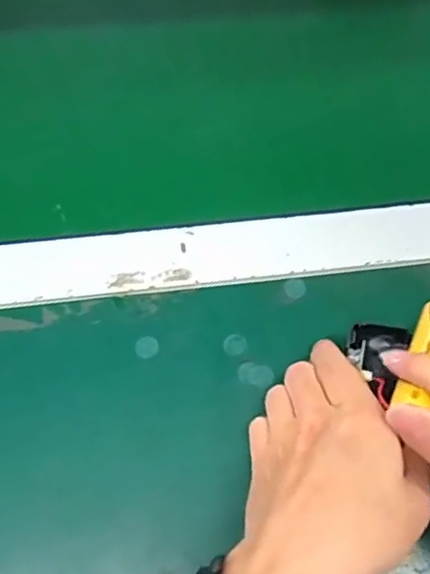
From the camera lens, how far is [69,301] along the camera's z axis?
1.246ft

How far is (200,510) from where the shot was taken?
1.060 ft

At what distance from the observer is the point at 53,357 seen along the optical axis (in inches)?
14.45

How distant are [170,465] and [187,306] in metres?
0.094

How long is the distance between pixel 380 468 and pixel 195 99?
0.306 meters

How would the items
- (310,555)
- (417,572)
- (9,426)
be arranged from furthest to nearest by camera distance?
(9,426) → (417,572) → (310,555)

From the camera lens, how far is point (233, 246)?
39.5cm

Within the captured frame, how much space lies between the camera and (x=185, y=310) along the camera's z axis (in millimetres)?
375

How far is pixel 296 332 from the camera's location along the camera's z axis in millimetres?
369

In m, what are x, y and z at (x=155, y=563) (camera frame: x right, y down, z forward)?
(-0.031, 0.142, 0.310)

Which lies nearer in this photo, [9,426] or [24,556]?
[24,556]

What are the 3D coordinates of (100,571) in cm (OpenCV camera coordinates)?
(-5.9, 14.6, 31.1)

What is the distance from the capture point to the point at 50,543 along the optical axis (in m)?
0.317

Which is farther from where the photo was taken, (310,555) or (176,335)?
(176,335)

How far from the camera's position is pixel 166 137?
453 mm

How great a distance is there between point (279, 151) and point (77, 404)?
0.767ft

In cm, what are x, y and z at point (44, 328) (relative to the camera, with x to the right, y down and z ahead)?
(-9.9, 2.6, 37.4)

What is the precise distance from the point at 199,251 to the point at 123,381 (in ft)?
0.307

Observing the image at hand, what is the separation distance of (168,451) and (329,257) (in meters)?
0.153

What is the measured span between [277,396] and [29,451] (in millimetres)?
139

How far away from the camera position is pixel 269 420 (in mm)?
317

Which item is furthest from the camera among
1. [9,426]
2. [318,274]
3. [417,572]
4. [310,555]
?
[318,274]

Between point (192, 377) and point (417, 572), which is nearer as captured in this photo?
point (417, 572)
